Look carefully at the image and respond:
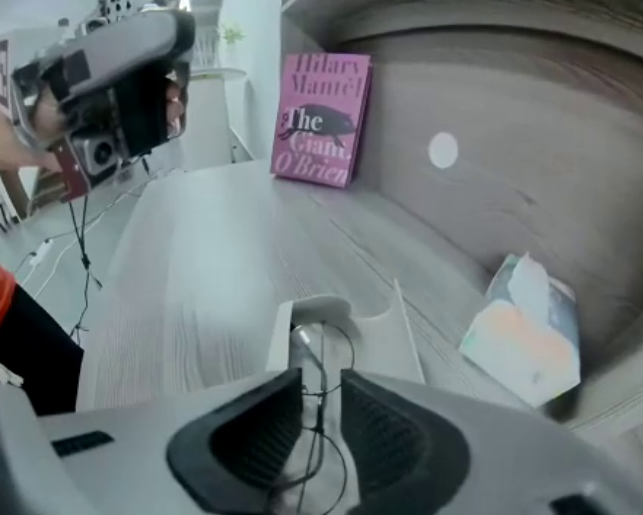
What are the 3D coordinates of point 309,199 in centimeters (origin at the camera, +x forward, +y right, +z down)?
(37.4, -2.0, -10.1)

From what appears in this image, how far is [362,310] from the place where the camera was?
0.202 meters

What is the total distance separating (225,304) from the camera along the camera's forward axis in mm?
200

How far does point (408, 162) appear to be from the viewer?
0.333m

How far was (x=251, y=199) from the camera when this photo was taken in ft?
1.212

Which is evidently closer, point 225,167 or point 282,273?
point 282,273

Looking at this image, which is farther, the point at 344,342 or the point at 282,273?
the point at 282,273

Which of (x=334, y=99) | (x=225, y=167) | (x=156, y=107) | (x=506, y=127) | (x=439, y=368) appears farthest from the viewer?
(x=225, y=167)

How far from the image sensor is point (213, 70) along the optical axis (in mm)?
907

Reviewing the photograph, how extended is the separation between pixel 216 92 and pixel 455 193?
1.403m

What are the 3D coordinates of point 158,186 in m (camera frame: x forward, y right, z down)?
(0.427, -0.375, -0.167)

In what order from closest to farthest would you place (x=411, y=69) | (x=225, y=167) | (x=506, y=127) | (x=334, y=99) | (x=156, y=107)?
(x=156, y=107)
(x=506, y=127)
(x=411, y=69)
(x=334, y=99)
(x=225, y=167)

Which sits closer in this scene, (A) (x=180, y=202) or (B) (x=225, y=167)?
(A) (x=180, y=202)

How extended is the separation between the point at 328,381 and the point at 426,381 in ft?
0.251

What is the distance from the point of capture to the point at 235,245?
0.269m

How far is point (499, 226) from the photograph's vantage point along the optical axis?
8.79 inches

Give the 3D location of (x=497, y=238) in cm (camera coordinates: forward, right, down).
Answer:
(22.8, 21.6, -2.4)

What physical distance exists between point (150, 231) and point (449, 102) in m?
0.466

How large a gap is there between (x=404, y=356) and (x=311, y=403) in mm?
82

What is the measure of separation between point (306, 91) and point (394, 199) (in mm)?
259

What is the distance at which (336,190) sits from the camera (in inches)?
16.00

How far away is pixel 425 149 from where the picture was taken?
297 millimetres

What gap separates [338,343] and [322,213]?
216mm
